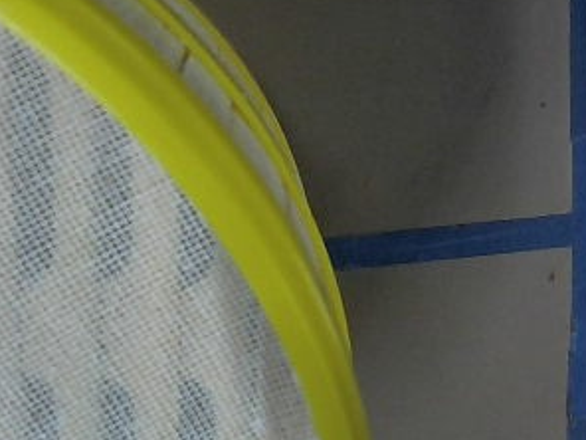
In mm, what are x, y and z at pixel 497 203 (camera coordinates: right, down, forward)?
(57, -5, 255)

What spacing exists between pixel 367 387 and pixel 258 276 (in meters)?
0.152

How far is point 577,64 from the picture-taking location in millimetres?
245

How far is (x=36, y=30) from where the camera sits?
0.113 metres

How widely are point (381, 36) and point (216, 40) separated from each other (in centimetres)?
4.5

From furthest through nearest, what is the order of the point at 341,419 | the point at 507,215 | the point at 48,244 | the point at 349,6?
1. the point at 507,215
2. the point at 349,6
3. the point at 48,244
4. the point at 341,419

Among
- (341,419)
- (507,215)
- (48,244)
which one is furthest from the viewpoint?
(507,215)

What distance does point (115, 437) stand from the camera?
0.172 m

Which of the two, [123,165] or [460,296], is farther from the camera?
[460,296]

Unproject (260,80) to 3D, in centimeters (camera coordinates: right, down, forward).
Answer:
(-0.9, -3.7, 24.1)

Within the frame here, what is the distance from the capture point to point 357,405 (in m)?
0.142

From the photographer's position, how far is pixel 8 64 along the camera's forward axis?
14.7 cm

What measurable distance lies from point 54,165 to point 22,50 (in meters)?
0.020

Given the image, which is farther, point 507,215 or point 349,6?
point 507,215

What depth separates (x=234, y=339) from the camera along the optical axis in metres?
0.167

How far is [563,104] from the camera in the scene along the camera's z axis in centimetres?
24.8

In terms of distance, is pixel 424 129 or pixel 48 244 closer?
pixel 48 244

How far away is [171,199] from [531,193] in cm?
13.1

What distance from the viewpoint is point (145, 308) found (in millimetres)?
164

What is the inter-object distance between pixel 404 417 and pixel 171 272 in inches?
5.27

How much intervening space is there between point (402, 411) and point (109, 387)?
12.6cm

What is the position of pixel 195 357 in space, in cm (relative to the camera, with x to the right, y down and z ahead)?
(-1.8, 2.5, 16.8)

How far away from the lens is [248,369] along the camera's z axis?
169 millimetres
